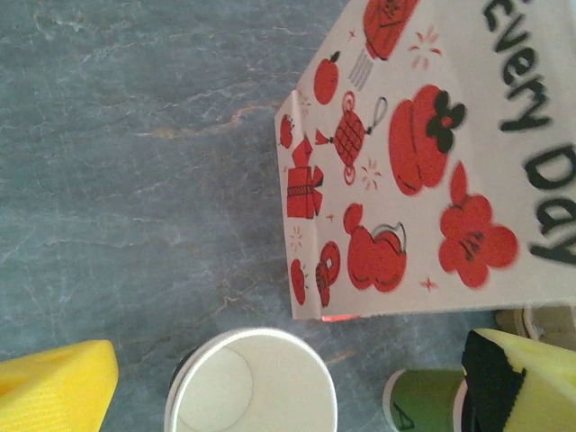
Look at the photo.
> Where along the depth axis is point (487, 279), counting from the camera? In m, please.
0.146
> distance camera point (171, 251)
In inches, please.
11.9
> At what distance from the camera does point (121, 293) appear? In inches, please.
10.9
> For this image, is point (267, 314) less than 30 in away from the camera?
yes
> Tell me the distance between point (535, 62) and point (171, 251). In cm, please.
26.9
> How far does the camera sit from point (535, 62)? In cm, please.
12.9
